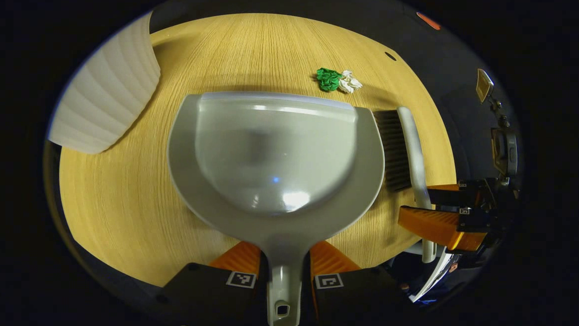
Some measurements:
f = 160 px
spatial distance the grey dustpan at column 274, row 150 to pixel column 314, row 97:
0.082 meters
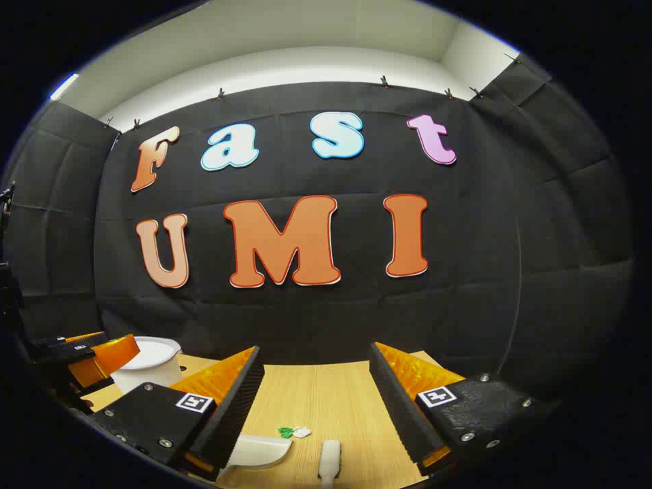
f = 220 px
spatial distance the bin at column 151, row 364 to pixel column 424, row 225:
0.862 meters
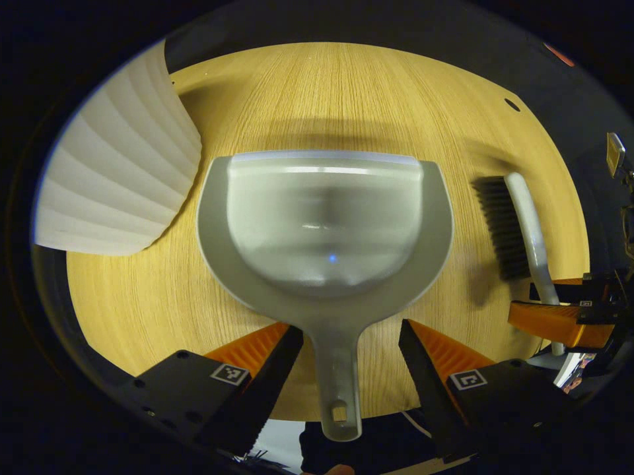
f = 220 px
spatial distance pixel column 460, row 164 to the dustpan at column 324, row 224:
0.192 meters
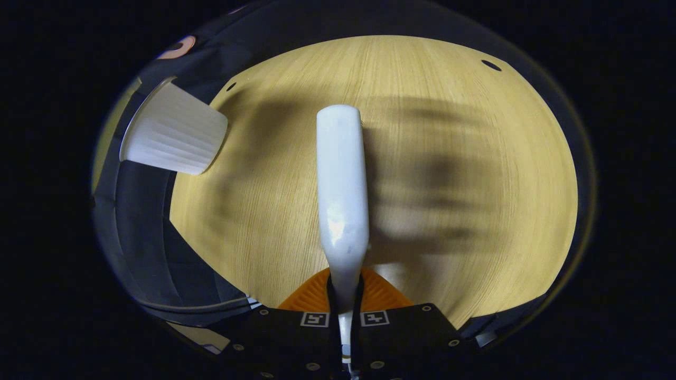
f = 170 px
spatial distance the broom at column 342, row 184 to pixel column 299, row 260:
0.123 meters
